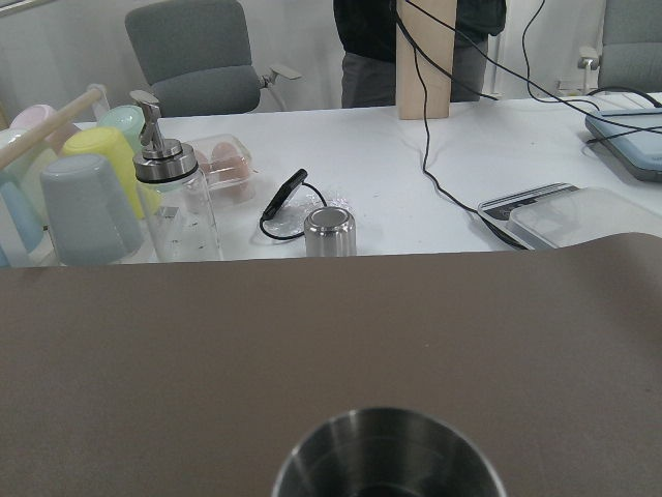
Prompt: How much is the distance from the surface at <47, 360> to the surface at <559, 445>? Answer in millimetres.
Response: 297 mm

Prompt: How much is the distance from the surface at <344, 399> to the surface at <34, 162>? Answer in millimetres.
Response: 398 mm

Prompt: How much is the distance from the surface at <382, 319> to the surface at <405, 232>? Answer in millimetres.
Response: 294 mm

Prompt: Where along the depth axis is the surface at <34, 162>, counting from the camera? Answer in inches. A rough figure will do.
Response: 18 in

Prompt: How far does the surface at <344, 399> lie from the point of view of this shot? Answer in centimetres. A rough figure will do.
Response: 26 cm

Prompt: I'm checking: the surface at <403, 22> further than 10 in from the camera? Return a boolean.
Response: true

